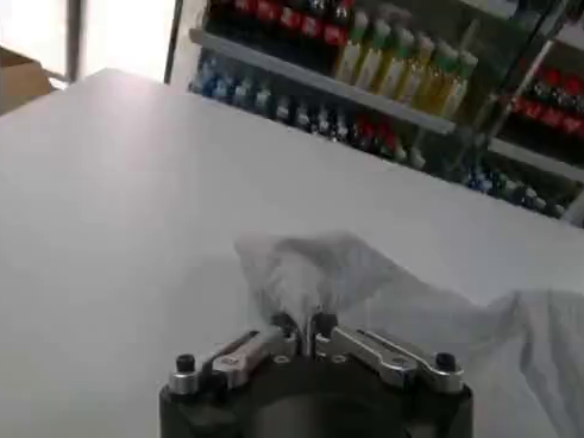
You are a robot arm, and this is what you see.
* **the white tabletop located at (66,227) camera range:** 26.4 centimeters
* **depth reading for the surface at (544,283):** 43.6 centimeters
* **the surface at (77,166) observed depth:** 32.7 centimeters
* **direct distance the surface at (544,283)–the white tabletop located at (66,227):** 46.9 centimeters
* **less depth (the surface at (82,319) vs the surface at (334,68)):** the surface at (82,319)
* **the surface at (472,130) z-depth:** 122.1 centimeters
